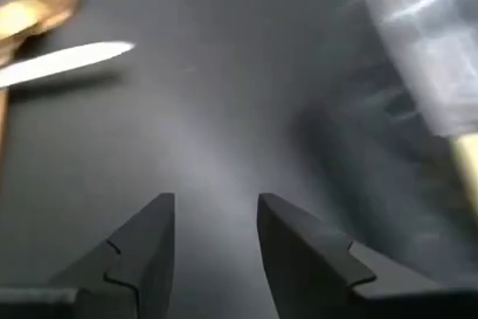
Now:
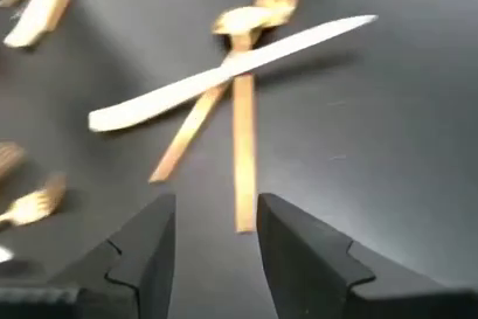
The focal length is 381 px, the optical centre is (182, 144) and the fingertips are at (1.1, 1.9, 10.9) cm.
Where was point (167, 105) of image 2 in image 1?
out of view
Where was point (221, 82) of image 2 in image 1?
out of view
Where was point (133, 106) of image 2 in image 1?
out of view
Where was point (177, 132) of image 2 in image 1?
out of view
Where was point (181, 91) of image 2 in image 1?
out of view
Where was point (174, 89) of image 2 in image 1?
out of view
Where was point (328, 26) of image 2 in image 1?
[91, 48]
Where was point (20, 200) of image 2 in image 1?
out of view
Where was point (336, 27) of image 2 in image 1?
[96, 53]
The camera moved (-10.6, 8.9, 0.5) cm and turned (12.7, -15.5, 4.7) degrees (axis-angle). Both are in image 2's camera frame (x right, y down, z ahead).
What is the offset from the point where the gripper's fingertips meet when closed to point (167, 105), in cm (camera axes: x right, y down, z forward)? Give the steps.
Same point in image 1: out of view, so can't triangulate
Depth ≈ 30.1 cm
Right of the camera = (x - centre x) × depth / focal length = (167 - 182) × 30.1 / 381 = -1.2 cm
Down from the camera = (y - centre y) × depth / focal length = (105 - 144) × 30.1 / 381 = -3.1 cm
From the fingertips = (right, down, depth) - fingertips = (-1.2, -3.1, 30.1) - (1.1, 1.9, 10.9) = (-2.3, -5.0, 19.2) cm
Between the fingers? no
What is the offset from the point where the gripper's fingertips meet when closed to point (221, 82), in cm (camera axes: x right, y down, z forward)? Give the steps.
Same point in image 1: out of view, so can't triangulate
Depth ≈ 29.5 cm
Right of the camera = (x - centre x) × depth / focal length = (221 - 182) × 29.5 / 381 = 3.0 cm
Down from the camera = (y - centre y) × depth / focal length = (82 - 144) × 29.5 / 381 = -4.8 cm
From the fingertips = (right, down, depth) - fingertips = (3.0, -4.8, 29.5) - (1.1, 1.9, 10.9) = (1.9, -6.7, 18.6) cm
Between the fingers? no
